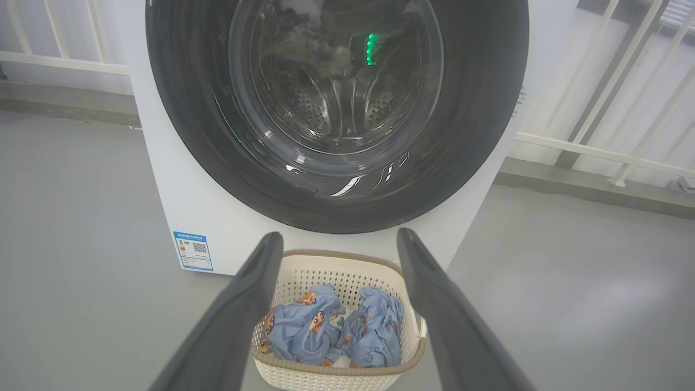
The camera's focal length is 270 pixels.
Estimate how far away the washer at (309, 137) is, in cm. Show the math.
Physical size ≈ 60.4 cm
Edge pixels: (144, 137), (513, 137)
Size in pixels = 513 − 144 = 369 px
Depth = focal length × physical size ÷ size in pixels = 270 × 60.4 ÷ 369 = 44.2 cm
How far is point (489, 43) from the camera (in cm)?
32.1
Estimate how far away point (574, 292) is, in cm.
78.6
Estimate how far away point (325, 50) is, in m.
0.401
